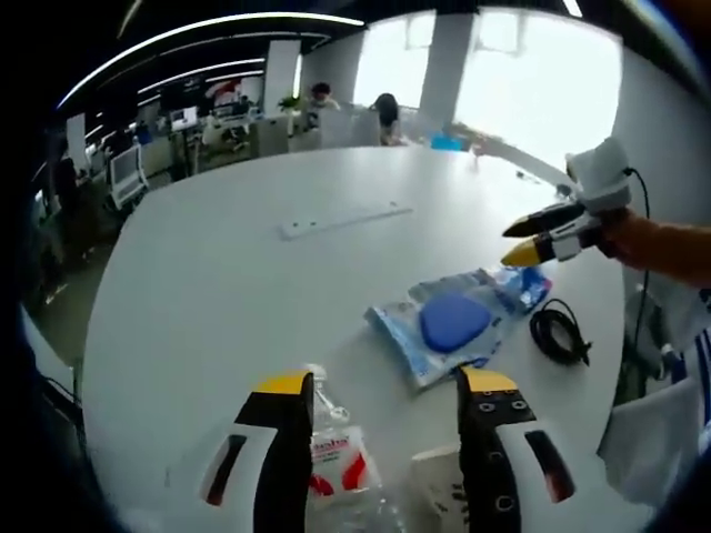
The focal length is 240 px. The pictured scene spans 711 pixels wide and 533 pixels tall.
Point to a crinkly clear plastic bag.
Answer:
[451,329]

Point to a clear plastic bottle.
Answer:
(333, 455)

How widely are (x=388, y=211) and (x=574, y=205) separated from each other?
37.2 cm

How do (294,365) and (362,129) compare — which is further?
(362,129)

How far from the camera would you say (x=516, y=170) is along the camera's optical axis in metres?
1.327

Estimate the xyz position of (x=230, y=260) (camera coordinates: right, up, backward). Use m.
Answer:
(-0.238, 0.022, -0.325)

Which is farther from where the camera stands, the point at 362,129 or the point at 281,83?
the point at 281,83

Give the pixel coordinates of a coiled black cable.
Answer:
[559,333]

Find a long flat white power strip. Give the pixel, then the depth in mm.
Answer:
(344,218), 456 mm

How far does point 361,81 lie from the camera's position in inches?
123.10

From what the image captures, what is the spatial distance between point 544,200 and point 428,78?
257.1 centimetres

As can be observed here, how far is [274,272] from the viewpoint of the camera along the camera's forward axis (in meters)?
0.321

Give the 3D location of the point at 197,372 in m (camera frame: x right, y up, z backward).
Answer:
(-0.202, -0.110, -0.187)

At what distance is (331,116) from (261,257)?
4.613ft

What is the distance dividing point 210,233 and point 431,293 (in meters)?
0.417

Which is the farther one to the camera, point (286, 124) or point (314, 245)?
point (286, 124)

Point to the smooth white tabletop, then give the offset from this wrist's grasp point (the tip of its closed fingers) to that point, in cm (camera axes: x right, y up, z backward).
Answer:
(222,278), offset (-23.0, 4.4, -17.2)

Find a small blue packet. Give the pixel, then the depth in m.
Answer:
[522,287], 0.322 m

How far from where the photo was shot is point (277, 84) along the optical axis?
11.594ft

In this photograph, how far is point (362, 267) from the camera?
354 millimetres

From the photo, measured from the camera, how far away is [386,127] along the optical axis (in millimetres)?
1560

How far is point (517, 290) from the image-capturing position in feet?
1.059

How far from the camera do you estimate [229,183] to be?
556 mm
